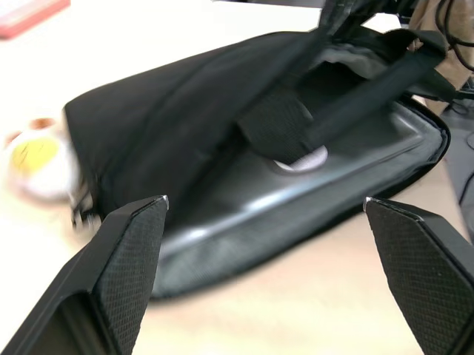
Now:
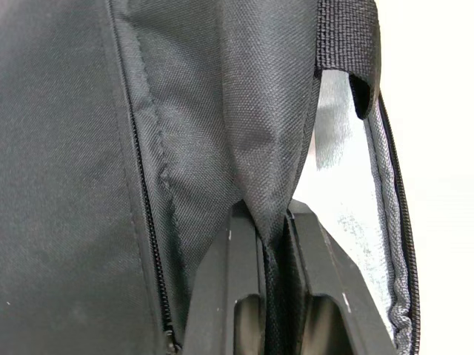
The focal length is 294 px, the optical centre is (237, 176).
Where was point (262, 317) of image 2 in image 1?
on the gripper
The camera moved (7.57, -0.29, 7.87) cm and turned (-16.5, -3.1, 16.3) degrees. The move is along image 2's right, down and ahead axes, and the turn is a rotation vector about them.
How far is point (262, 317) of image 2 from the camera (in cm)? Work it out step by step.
In image 1: it moves with the camera, so can't triangulate
Depth ≈ 6.2 cm
